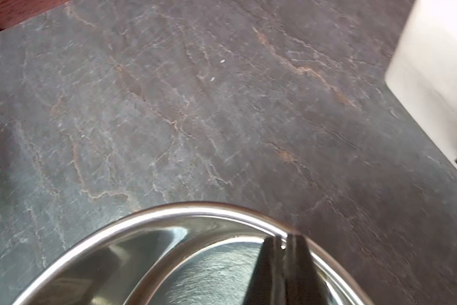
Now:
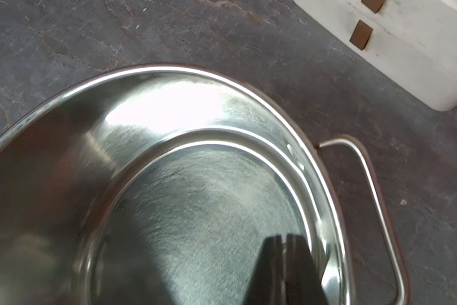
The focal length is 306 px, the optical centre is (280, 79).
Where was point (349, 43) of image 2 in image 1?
[452, 160]
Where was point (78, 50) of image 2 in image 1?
[151, 93]
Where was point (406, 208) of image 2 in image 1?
out of view
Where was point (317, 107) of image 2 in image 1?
[399, 230]
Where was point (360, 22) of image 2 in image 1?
out of view
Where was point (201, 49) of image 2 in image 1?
[275, 122]
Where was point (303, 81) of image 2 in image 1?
[386, 190]
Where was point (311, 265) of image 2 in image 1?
on the gripper
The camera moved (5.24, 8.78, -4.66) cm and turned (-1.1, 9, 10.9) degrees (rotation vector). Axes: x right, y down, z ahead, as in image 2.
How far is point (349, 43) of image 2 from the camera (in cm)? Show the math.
In image 1: (452, 160)
Lens distortion: small, but non-square pixels can throw off triangulation
Depth ≈ 42.0 cm
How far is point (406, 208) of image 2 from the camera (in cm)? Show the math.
In image 1: out of view, so can't triangulate
Depth ≈ 34.2 cm
